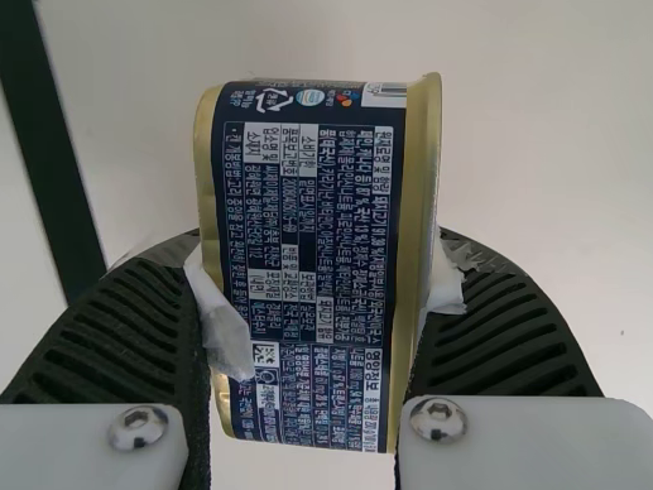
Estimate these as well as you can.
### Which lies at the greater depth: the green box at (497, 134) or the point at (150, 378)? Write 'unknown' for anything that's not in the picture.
unknown

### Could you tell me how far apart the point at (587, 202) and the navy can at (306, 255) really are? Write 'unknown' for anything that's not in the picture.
Around 18.1 centimeters, point to point.

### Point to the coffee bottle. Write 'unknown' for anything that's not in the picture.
unknown

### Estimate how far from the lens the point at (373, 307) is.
About 10.2 centimeters from the camera.

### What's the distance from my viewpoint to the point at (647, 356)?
I'd estimate 25.3 centimeters.

